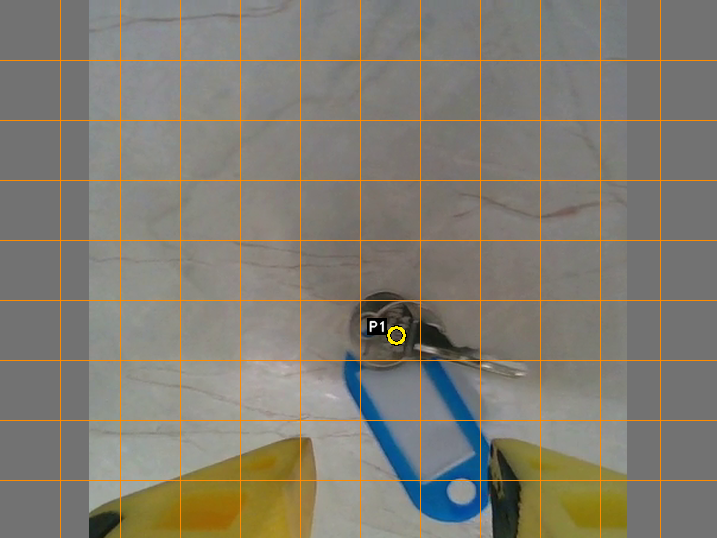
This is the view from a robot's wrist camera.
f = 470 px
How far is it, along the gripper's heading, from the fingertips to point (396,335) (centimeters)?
2.5
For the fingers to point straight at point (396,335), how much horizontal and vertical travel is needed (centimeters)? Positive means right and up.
[-0.1, +1.4]
